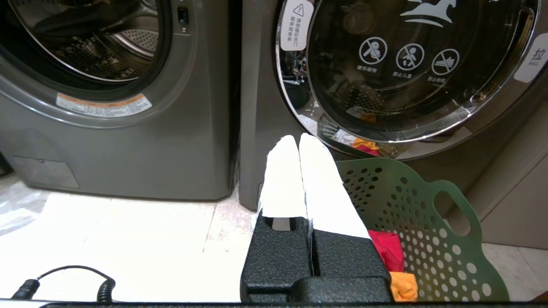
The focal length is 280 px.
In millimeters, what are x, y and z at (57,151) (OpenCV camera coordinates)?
(-606, -8, 762)

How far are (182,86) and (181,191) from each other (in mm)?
364

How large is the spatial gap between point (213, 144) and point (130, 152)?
23.4cm

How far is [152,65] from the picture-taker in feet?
2.092

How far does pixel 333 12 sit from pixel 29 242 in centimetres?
95.8

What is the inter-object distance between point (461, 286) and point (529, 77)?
444 millimetres

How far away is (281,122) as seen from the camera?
66.3 cm

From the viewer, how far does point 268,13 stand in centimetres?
51.3

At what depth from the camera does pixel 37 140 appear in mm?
738

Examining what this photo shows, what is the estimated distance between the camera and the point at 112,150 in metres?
0.755

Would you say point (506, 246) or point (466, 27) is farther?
point (506, 246)

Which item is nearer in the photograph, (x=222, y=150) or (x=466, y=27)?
(x=466, y=27)

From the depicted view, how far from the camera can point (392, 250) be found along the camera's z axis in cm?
67.8

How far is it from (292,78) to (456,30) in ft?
1.056

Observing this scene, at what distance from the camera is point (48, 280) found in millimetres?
677

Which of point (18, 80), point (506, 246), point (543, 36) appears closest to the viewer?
point (543, 36)

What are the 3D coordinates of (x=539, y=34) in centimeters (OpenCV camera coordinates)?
(49.2, -22.2, 50.1)

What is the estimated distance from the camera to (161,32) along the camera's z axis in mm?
592

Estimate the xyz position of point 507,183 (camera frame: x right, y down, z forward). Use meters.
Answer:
(0.639, 0.078, 0.738)

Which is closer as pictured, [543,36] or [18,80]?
[543,36]

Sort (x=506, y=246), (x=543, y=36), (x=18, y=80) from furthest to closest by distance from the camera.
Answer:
(x=506, y=246) > (x=18, y=80) > (x=543, y=36)

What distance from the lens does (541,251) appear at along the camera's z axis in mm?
879

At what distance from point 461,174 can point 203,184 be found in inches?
28.96
